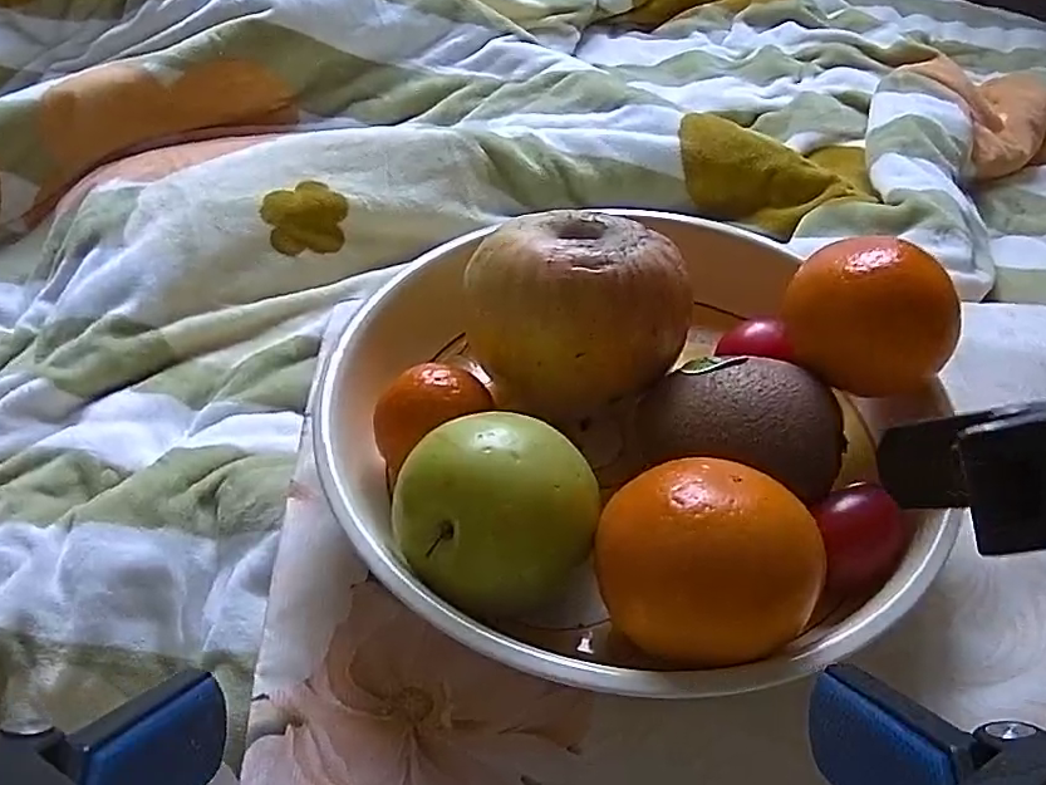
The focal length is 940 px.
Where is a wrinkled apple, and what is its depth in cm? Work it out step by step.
Position in the image: (580, 309)
Edge pixels: (481, 368), (676, 246)
Size in the image = sqrt((676 - 481)^2 + (368 - 246)^2) = 230 px
Actual size: about 7.0 cm
Depth = focal length * actual size / size in the image = 940 * 7.0 / 230 = 28.6 cm
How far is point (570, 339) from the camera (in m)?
0.264
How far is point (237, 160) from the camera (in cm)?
67.4
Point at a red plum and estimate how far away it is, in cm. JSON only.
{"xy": [863, 526], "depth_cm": 24.3}
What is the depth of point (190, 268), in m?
0.621
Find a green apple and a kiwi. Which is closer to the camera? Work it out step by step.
Green apple: pixel (495, 492), depth: about 22.6 cm
Kiwi: pixel (750, 421), depth: about 25.4 cm
Depths: 22.6 < 25.4
Closer to the camera: green apple
